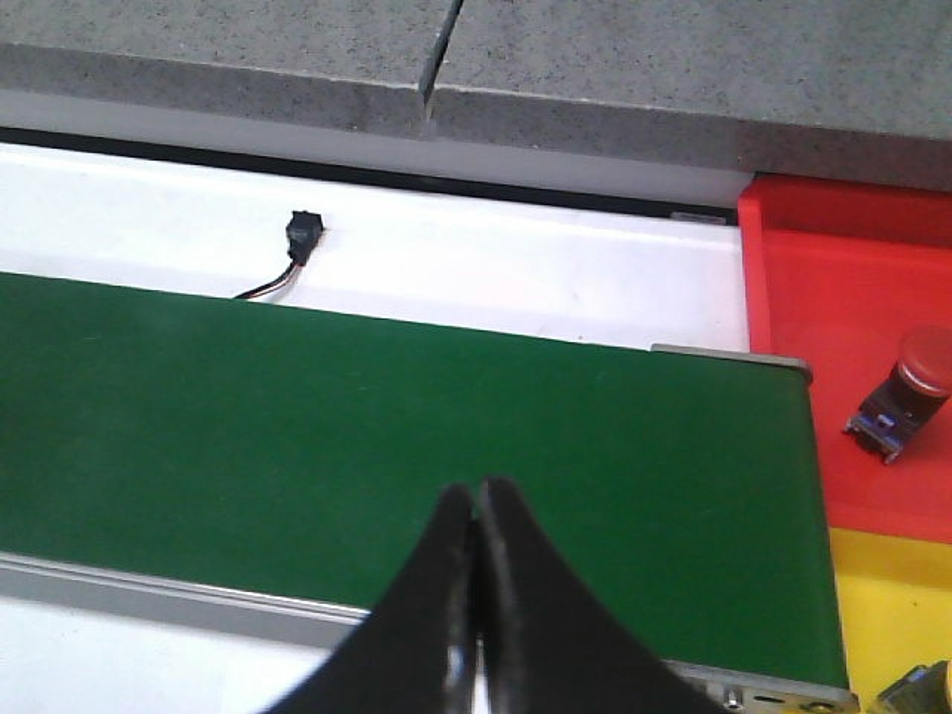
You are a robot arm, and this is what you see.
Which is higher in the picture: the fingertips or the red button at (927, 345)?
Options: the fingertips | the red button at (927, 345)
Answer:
the red button at (927, 345)
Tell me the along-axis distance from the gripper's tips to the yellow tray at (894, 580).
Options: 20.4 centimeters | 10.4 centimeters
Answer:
20.4 centimeters
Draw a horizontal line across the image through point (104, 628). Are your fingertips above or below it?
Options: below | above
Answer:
above
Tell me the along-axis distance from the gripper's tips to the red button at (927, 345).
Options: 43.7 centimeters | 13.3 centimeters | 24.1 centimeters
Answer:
24.1 centimeters
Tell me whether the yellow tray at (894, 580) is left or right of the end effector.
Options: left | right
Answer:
right
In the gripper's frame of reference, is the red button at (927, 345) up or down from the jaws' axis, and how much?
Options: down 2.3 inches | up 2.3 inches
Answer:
down 2.3 inches
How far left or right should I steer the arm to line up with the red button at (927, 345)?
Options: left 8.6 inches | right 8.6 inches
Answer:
right 8.6 inches
